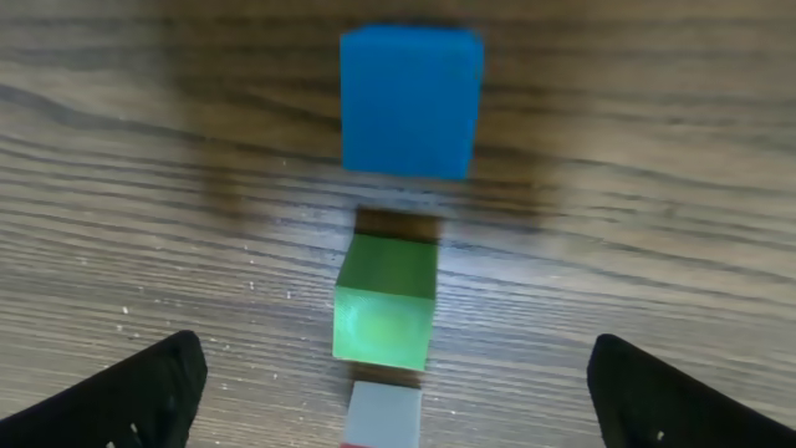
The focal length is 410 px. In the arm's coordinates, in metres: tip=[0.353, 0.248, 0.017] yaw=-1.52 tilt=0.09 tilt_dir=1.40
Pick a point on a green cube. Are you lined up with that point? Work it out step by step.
Green cube: at (386, 290)
Where the gripper would land: (400, 333)
Offset right in the image ≈ -0.003 m
Offset up in the image ≈ 0.012 m
Image right, in the arm's axes = (cos(yaw), sin(yaw)) = (cos(-1.52), sin(-1.52)) = (0.051, -0.999)
Image up, in the arm's axes = (-sin(yaw), cos(yaw)) = (0.999, 0.051)
Move = offset right · image right + offset up · image up = -0.003 · (0.051, -0.999) + 0.012 · (0.999, 0.051) = (0.012, 0.004) m
Goal = tip + move = (0.353, 0.248) + (0.012, 0.004) = (0.365, 0.252) m
Length of the move = √(0.012² + 0.004²) = 0.013 m
Lined up (within 0.02 m)? 0.013 < 0.02, so yes
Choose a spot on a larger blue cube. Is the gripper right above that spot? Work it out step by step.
Larger blue cube: at (411, 66)
Where the gripper would land: (400, 333)
Offset right in the image ≈ 0.001 m
Offset up in the image ≈ 0.065 m
Image right, in the arm's axes = (cos(yaw), sin(yaw)) = (cos(-1.52), sin(-1.52)) = (0.051, -0.999)
Image up, in the arm's axes = (-sin(yaw), cos(yaw)) = (0.999, 0.051)
Move = offset right · image right + offset up · image up = 0.001 · (0.051, -0.999) + 0.065 · (0.999, 0.051) = (0.065, 0.002) m
Goal = tip + move = (0.353, 0.248) + (0.065, 0.002) = (0.418, 0.250) m
Length of the move = √(0.065² + 0.002²) = 0.065 m
Lined up (within 0.02 m)? 0.065 ≥ 0.02, so no
